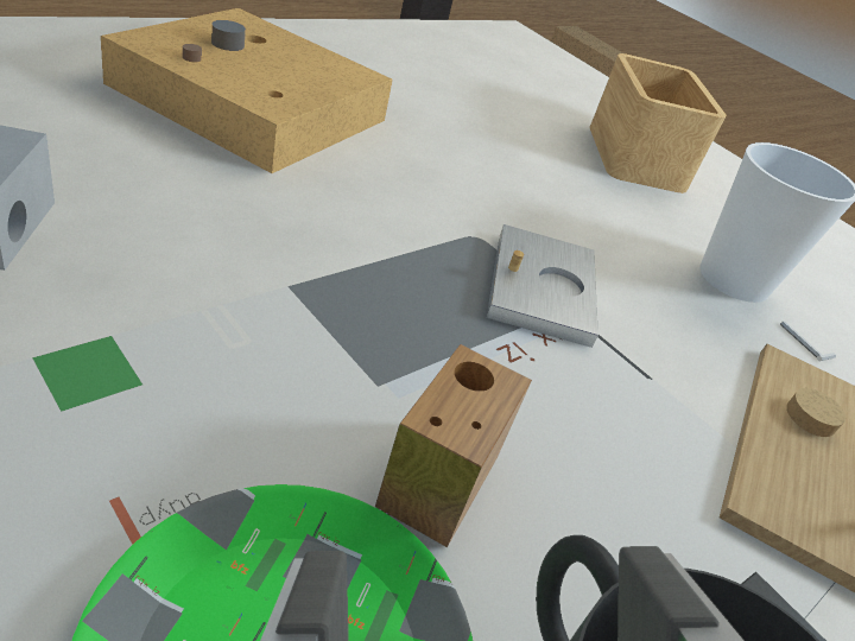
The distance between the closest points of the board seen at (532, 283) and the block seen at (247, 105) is 6.7 inches.
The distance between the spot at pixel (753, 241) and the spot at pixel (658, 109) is 7.0 inches.
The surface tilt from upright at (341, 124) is 0°.
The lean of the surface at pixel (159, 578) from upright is 64°.
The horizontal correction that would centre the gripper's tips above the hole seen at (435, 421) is 5.4 inches.
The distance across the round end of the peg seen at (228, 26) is 1.1 inches.
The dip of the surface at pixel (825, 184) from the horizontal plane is 83°.
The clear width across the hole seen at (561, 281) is 1.3 inches.
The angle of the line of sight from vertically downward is 52°.
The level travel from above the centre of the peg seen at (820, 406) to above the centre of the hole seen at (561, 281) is 7.2 inches.
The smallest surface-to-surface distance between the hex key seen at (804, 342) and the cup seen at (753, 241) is 1.0 inches.
